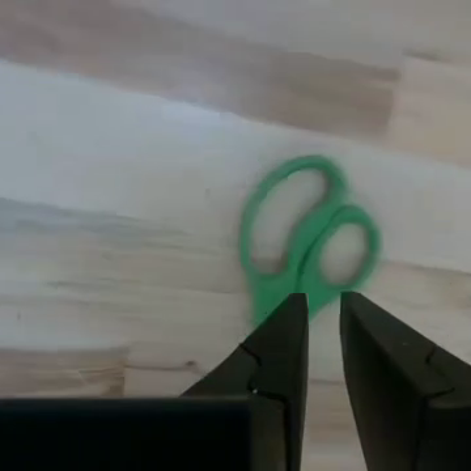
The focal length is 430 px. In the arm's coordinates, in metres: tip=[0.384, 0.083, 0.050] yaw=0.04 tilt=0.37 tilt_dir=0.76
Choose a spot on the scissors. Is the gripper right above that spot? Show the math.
Scissors: pixel (301, 279)
Spot straight below the gripper: (277, 275)
Offset right in the picture ≈ 0.009 m
Offset up in the picture ≈ -0.001 m
Picture right, in the arm's axes = (cos(yaw), sin(yaw)) = (cos(0.04), sin(0.04)) = (0.999, 0.040)
Picture up, in the arm's axes = (-sin(yaw), cos(yaw)) = (-0.040, 0.999)
Move = offset right × picture right + offset up × picture up = 0.009 × (0.999, 0.040) + (-0.001) × (-0.040, 0.999) = (0.009, -0.001) m
Target = tip + move = (0.384, 0.083) + (0.009, -0.001) = (0.393, 0.082) m
Length of the move = √(0.009² + (-0.001)²) = 0.009 m
Lined up (within 0.02 m)? 0.009 < 0.02, so yes
